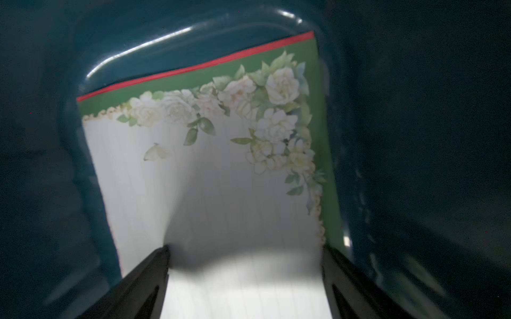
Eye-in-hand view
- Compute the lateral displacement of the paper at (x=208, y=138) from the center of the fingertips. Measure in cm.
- Best guess: 2.0 cm to the left.
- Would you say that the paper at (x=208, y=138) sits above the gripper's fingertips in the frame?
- Yes.
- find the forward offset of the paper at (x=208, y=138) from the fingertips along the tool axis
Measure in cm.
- I'd say 2.1 cm.
